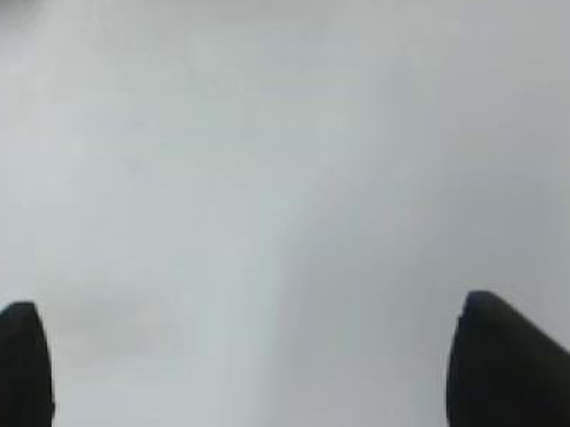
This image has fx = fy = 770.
Report the depth value at the surface at 428,190.
0.339 m.

Tell me the distance from the camera to the surface at 528,63.
0.336 m.

When you look at this picture and think about how far things are from the camera, which would you say is nearer, the surface at 259,177 or the surface at 500,371?
The surface at 500,371.

Please tell me the depth of the surface at 127,50 as seen from the camera.
0.329 m.

If you stretched a string from the surface at 11,274 straight to the surface at 555,150, how long would it be?
0.243 m.

Is the surface at 11,274 more than 0.45 m from where the picture was taken?
No.

How far is the surface at 555,150 from me, looking through this camera?
0.340 m.

